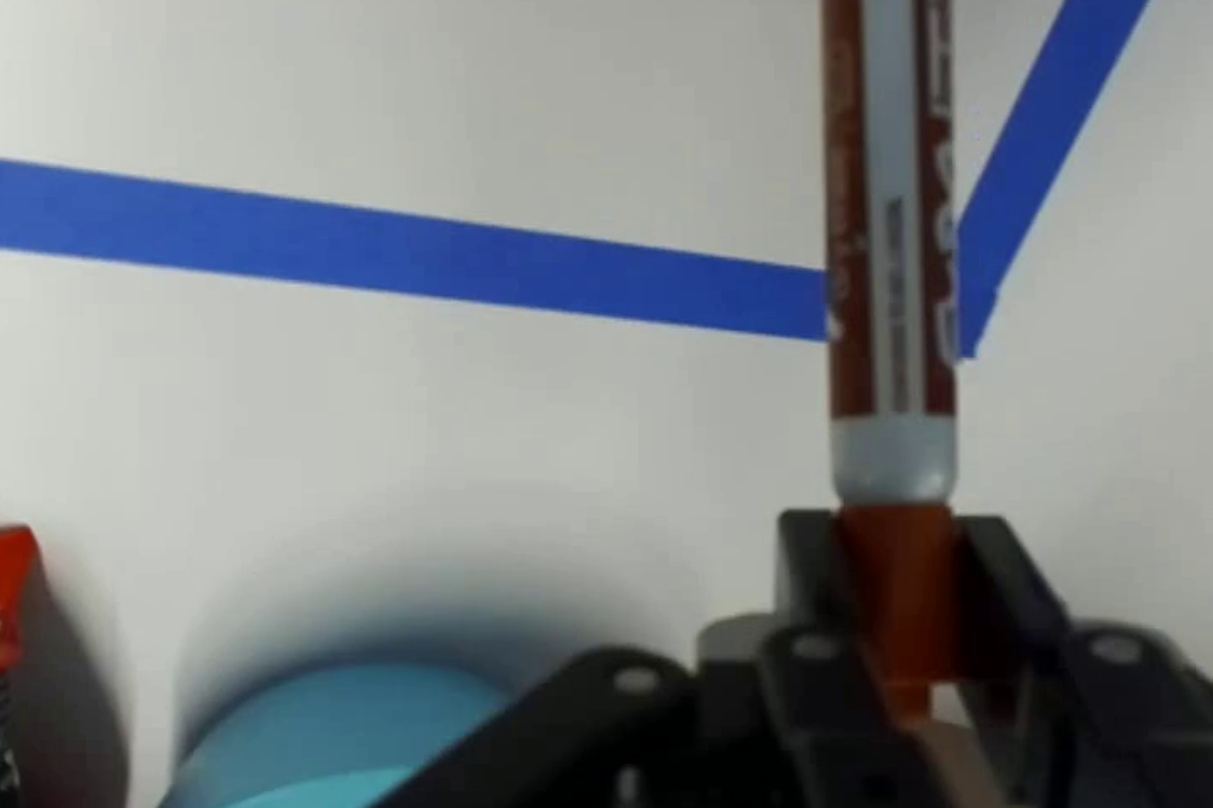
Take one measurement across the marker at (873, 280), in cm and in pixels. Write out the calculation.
Actual size ≈ 1.6 cm
Edge pixels: (825, 281), (952, 280)
Apparent size = √((952 - 825)² + (281 - 280)²) = 127 px
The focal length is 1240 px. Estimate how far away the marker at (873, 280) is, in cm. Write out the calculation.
Depth = focal length × actual size / apparent size = 1240 × 1.6 / 127 = 15.6 cm
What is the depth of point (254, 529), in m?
0.365
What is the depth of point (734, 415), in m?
0.380
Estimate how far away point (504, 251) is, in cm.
32.1
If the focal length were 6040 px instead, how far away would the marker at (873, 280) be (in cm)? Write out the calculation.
Depth = focal length × actual size / apparent size = 6040 × 1.6 / 127 = 76.1 cm
